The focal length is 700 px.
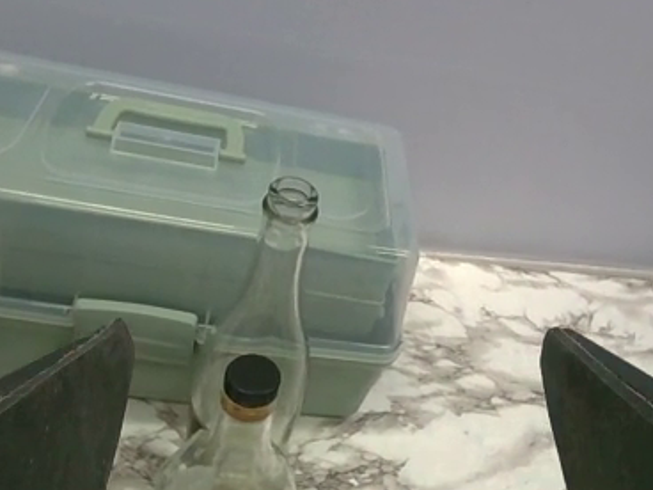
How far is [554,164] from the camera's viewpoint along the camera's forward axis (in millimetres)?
801

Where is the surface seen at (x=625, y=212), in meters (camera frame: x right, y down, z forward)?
(0.380, -0.042, 0.861)

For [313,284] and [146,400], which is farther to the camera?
[146,400]

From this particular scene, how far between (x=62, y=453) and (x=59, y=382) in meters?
0.012

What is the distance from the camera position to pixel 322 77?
69.9 centimetres

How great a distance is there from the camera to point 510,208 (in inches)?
33.04

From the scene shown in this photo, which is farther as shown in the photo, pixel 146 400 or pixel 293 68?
pixel 293 68

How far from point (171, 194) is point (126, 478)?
235 millimetres

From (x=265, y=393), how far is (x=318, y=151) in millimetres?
286

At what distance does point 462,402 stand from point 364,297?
0.209 m

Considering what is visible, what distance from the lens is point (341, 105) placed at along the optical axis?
28.47 inches

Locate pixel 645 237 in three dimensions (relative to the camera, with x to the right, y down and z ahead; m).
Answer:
(0.421, -0.011, 0.894)

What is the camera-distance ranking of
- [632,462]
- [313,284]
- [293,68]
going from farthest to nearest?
1. [293,68]
2. [313,284]
3. [632,462]

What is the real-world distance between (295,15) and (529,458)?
1.566 ft

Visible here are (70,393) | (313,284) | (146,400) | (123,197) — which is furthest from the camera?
(146,400)

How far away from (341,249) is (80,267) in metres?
0.191

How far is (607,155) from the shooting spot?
2.626 ft

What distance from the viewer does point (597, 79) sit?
28.80 inches

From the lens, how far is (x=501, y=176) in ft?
2.639

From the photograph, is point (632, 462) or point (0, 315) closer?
point (632, 462)

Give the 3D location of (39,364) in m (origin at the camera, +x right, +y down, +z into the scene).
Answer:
(-0.049, 0.021, 0.121)

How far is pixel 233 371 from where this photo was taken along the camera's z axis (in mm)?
350

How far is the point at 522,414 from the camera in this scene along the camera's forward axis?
69.7 centimetres
